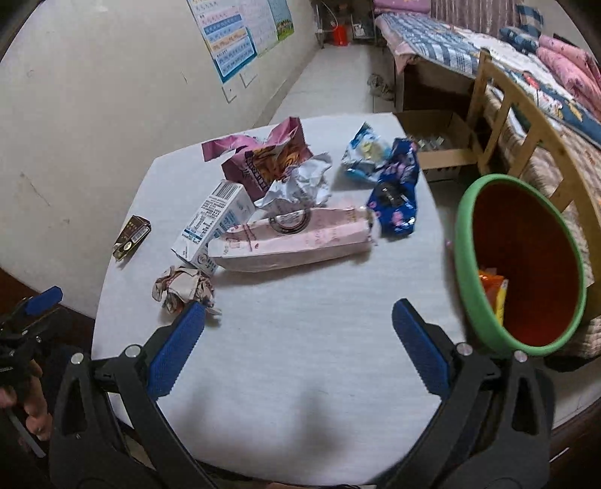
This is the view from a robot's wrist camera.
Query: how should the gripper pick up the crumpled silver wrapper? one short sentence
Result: Pinch it gently by a raised fold, since it's light and crushes easily.
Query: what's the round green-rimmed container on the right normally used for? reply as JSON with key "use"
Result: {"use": "holding trash"}
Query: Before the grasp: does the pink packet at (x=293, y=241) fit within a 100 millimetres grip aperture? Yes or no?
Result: Yes.
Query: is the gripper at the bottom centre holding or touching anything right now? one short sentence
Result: No, its jaws are open with nothing between them.
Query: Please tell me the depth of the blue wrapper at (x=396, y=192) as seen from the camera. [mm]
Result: 248 millimetres.
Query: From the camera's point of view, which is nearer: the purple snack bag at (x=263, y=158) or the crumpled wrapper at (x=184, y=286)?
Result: The crumpled wrapper.
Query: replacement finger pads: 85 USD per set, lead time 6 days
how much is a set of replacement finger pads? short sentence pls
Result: A set of replacement finger pads costs 85 USD.
